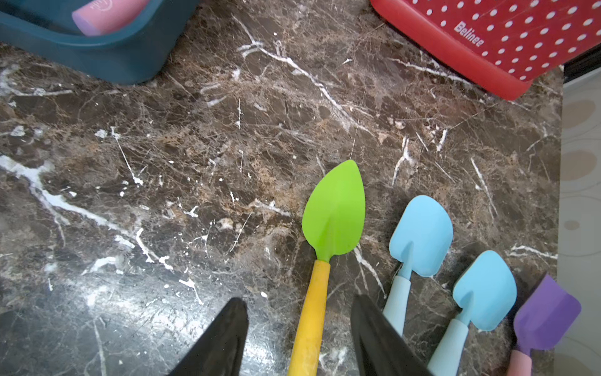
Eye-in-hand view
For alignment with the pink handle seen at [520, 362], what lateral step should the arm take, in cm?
Probably 26.6 centimeters right.

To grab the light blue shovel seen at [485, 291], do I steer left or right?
That's right.

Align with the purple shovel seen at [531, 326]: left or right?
The purple shovel seen at [531, 326]? right.

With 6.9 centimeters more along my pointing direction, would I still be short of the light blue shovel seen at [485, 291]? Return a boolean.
true

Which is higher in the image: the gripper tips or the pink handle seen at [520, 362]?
The gripper tips are higher in the image.

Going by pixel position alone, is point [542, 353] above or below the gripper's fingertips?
Point [542, 353] appears below the gripper's fingertips in the image.

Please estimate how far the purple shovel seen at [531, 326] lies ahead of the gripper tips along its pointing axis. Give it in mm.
103 millimeters ahead.

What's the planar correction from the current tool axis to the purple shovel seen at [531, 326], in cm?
The in-plane displacement from the gripper axis to the purple shovel seen at [531, 326] amounts to 29.1 centimeters right and 17.7 centimeters down.

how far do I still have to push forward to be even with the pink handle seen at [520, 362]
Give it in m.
0.078 meters in the pointing direction.

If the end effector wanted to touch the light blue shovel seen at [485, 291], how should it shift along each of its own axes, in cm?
Shift 22.6 centimeters right, 13.4 centimeters down and 11.6 centimeters forward.

